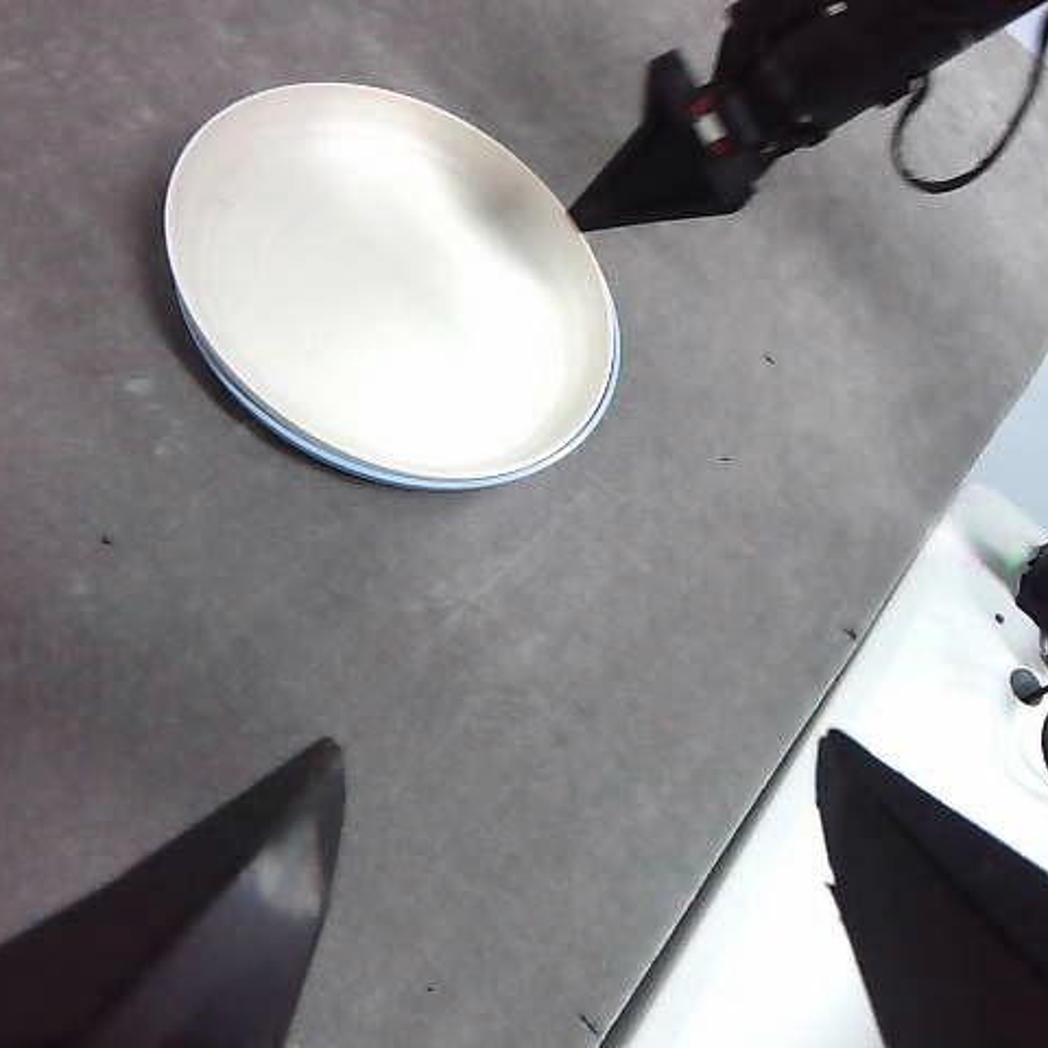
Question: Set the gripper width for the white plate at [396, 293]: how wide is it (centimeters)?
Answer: 21.4 cm or so.

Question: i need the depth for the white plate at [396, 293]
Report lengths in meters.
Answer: It's roughly 0.468 m from the lens.

